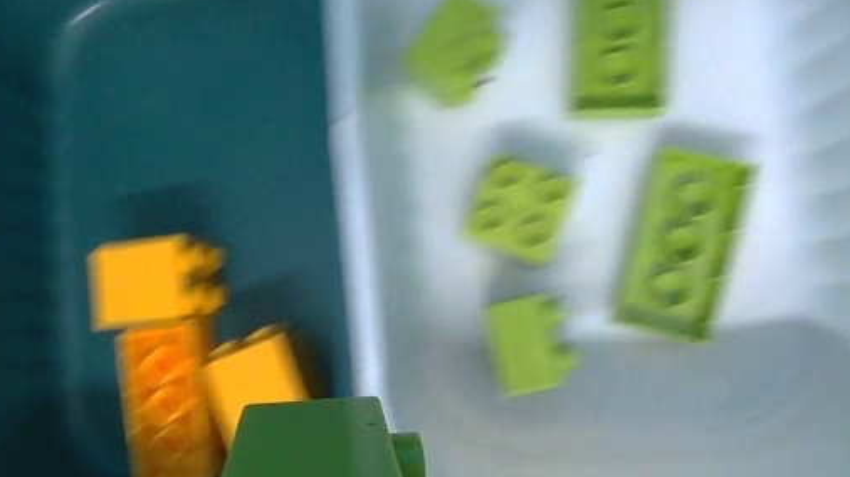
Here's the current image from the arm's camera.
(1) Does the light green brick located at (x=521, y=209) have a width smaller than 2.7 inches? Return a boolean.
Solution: true
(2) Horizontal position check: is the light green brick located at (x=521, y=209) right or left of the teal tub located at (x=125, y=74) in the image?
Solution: right
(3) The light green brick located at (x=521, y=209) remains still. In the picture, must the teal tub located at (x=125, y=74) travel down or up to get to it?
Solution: down
